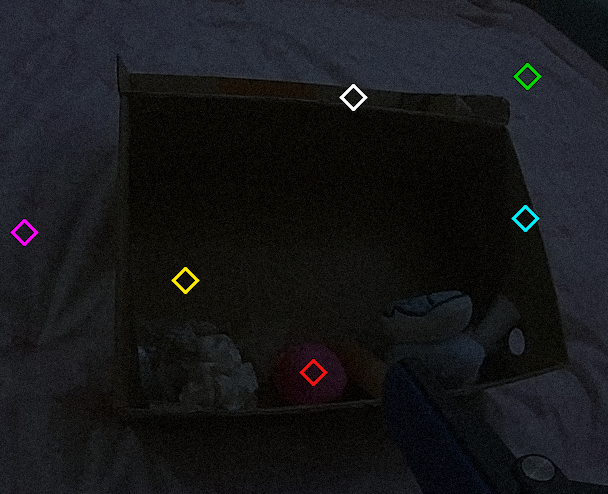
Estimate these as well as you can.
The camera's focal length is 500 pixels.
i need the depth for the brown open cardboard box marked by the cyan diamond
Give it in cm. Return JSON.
{"value_cm": 34.4}
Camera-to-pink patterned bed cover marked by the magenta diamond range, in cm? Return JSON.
{"value_cm": 34.9}
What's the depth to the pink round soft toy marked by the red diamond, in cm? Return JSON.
{"value_cm": 31.0}
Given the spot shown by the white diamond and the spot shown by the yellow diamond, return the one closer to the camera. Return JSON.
{"value": "spot shown by the yellow diamond"}
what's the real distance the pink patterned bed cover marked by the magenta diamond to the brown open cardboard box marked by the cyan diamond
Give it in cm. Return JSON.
{"value_cm": 38.2}
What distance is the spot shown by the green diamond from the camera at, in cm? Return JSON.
{"value_cm": 91.3}
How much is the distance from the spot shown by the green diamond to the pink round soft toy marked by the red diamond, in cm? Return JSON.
{"value_cm": 86.4}
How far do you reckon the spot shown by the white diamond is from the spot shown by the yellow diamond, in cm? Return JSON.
{"value_cm": 27.5}
